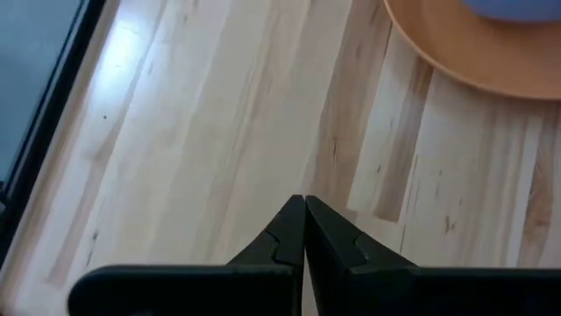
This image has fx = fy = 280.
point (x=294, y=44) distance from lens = 299 millimetres
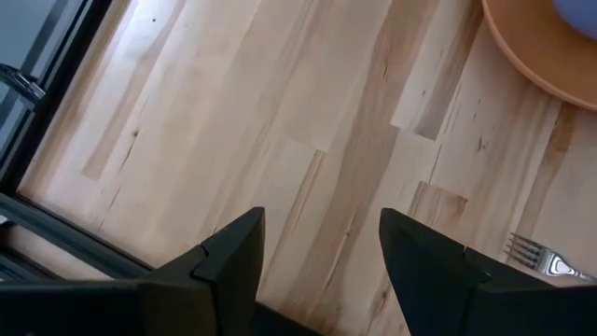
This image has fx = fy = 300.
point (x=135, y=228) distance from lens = 319 millimetres
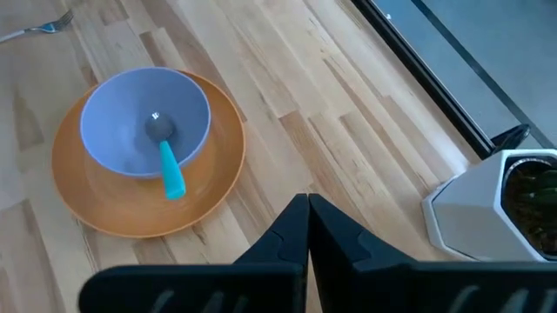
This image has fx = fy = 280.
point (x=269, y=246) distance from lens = 66 millimetres
